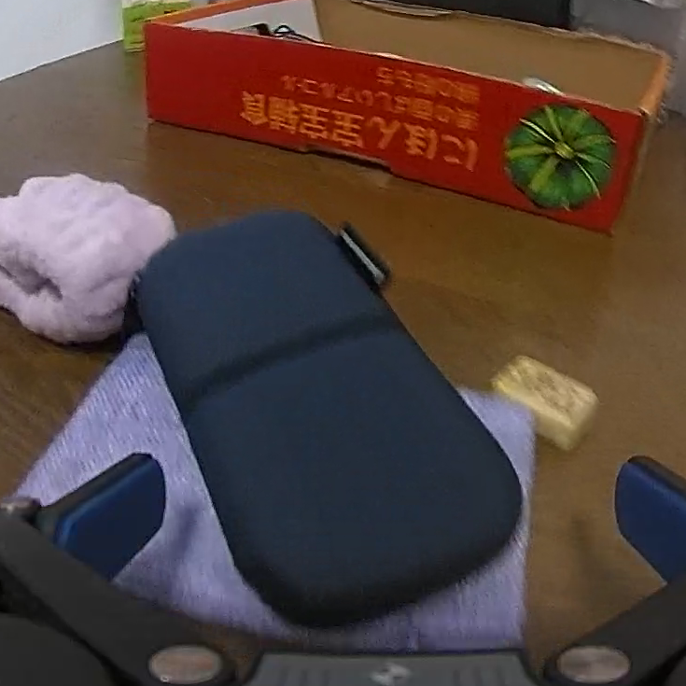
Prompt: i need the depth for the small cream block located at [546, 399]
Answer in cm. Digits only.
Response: 22.1

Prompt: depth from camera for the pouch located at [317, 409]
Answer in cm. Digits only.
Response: 17.0

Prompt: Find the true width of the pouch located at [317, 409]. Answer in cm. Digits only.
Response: 6.8

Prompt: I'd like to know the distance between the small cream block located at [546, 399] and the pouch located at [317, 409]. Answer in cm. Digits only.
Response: 8.6

